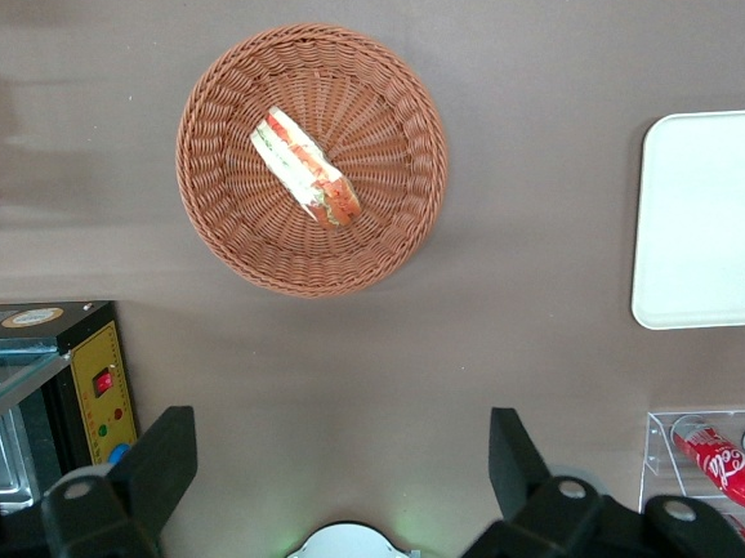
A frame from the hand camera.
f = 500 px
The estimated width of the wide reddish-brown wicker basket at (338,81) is 29.4 centimetres.
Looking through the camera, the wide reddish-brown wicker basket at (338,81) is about 56.3 centimetres away.
